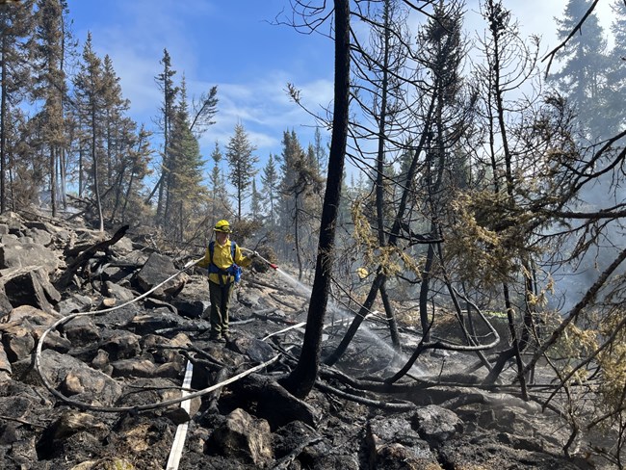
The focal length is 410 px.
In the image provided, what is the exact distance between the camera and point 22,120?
1003 inches

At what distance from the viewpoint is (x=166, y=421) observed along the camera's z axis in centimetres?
465

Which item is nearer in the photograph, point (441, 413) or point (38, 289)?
point (441, 413)

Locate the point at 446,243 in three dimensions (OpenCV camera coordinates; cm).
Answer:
(142, 9, 436)

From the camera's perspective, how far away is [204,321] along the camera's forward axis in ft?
31.5

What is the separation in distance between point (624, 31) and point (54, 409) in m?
69.1

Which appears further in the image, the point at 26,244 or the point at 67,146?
the point at 67,146

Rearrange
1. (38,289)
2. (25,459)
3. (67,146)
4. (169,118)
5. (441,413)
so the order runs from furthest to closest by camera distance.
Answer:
(169,118), (67,146), (38,289), (441,413), (25,459)

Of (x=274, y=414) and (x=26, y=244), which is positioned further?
(x=26, y=244)

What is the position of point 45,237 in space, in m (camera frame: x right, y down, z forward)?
(-9.32, 0.08, 14.24)

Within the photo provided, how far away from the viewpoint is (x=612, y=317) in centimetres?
412

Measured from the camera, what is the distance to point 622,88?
47.1 metres

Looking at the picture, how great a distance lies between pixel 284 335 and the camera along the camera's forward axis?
34.0 feet

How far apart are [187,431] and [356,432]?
7.03ft

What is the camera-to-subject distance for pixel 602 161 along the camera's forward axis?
441 cm

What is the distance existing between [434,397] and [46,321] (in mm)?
6788

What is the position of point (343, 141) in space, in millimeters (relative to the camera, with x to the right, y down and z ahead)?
(400, -1238, 5387)

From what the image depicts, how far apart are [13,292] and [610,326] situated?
9.43 meters

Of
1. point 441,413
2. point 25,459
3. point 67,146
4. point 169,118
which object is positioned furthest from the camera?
point 169,118

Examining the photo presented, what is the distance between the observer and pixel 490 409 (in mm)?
6520

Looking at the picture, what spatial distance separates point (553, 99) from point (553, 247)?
341cm

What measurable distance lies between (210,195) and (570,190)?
50.6 metres

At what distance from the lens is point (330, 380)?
680cm
